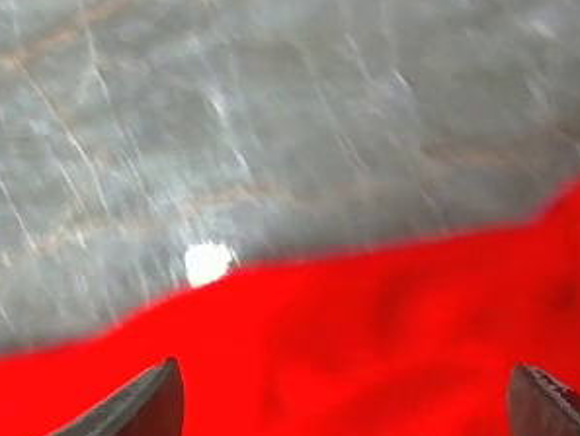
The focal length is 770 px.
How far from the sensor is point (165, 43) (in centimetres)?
19.5

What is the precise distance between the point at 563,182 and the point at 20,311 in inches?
5.72

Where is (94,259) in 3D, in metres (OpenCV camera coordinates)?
(-0.051, 0.011, 0.205)

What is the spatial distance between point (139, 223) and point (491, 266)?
0.295ft

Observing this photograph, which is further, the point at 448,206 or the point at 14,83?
the point at 14,83

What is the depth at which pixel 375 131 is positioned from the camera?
185mm

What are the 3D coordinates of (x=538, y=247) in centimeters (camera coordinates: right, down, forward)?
(5.9, 0.7, 17.7)

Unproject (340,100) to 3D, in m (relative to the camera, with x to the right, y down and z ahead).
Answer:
(0.013, -0.028, 0.186)

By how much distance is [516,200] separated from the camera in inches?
7.03

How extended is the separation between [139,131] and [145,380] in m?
0.081

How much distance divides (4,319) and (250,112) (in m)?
0.089

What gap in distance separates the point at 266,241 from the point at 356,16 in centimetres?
5.8

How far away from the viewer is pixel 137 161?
0.655 feet

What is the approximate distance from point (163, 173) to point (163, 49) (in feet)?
0.099

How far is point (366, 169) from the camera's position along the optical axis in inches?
7.34

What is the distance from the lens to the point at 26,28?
0.203 meters

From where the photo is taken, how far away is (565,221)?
17.5 cm

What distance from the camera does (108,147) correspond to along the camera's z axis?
201 mm

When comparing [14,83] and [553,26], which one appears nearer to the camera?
[553,26]

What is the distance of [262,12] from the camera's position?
0.189 metres

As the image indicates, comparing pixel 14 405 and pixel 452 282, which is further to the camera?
pixel 14 405
